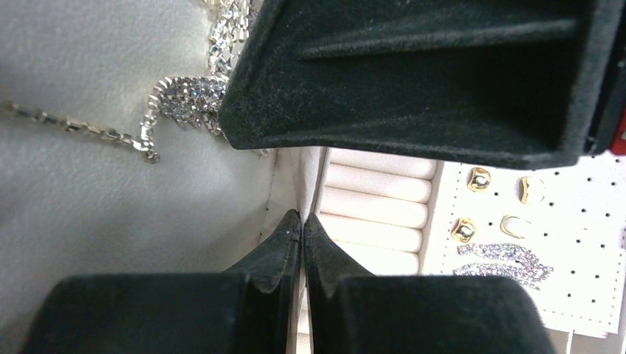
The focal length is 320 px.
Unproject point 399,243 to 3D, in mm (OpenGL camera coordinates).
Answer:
(49, -34, -171)

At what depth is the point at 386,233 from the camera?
0.562 ft

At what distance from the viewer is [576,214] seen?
0.161 m

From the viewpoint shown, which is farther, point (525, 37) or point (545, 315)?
point (545, 315)

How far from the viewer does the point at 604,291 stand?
0.162 m

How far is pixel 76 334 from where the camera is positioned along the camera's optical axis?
0.030 meters

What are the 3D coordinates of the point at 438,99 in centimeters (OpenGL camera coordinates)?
(2.7, 1.7, -6.6)

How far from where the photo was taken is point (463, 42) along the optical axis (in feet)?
0.164

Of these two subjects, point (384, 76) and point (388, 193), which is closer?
point (384, 76)

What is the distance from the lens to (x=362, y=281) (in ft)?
0.109

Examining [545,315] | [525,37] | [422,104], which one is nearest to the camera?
[525,37]

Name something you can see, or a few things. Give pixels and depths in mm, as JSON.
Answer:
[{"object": "earring panel", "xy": [583, 222], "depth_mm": 161}]

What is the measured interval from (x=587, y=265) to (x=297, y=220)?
0.155m

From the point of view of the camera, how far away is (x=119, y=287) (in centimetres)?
3.3

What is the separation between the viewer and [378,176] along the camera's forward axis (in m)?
0.172

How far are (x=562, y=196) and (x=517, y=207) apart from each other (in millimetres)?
22

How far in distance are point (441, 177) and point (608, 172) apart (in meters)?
0.079
